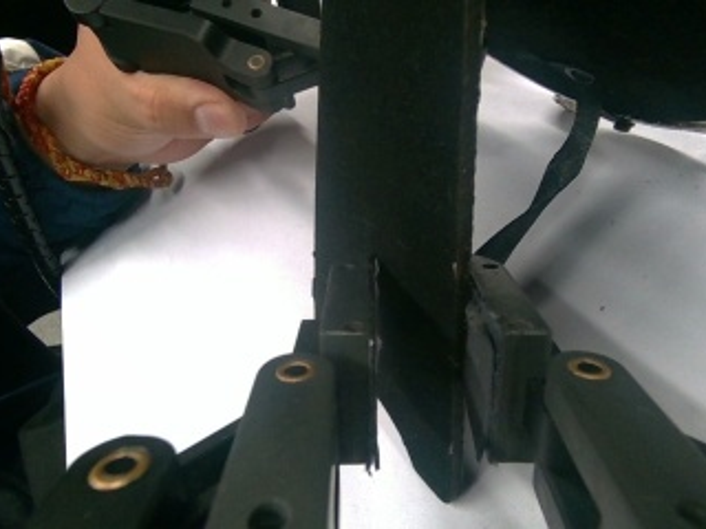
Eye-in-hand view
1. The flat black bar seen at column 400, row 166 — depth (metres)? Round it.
Approx. 0.09 m.
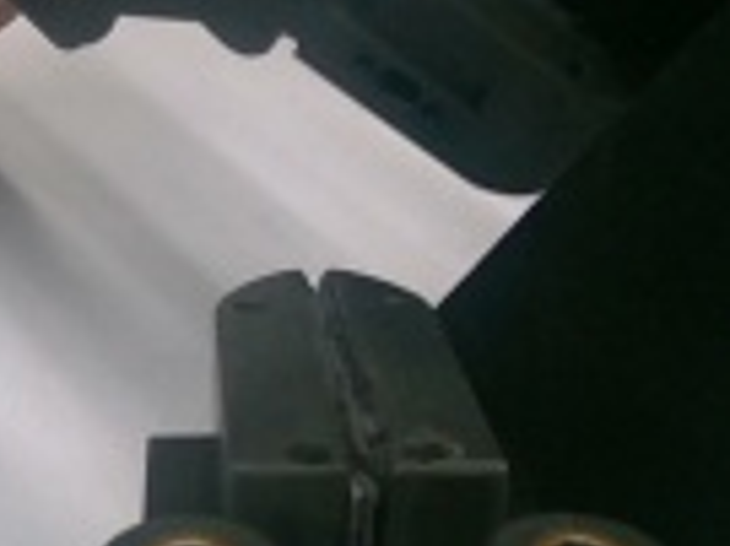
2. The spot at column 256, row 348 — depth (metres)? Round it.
Approx. 0.09 m.
